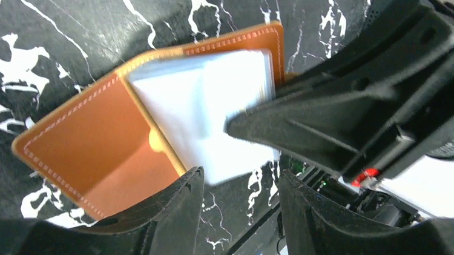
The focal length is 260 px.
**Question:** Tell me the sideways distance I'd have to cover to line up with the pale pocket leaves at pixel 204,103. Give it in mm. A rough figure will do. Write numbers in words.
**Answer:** Left twenty millimetres

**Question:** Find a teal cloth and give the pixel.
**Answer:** No teal cloth in view

